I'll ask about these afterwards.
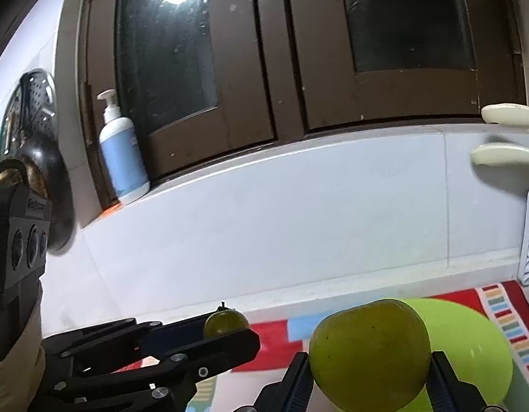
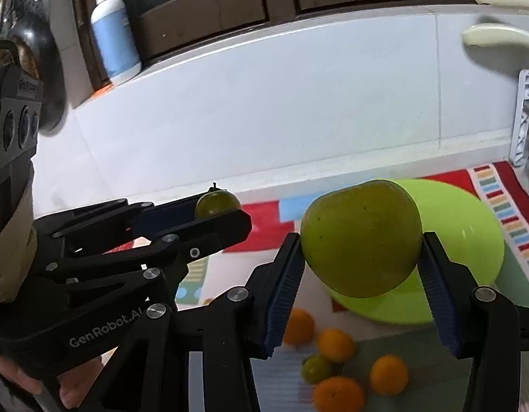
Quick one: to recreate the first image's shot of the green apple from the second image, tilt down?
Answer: No
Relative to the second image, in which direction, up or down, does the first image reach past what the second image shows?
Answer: Up
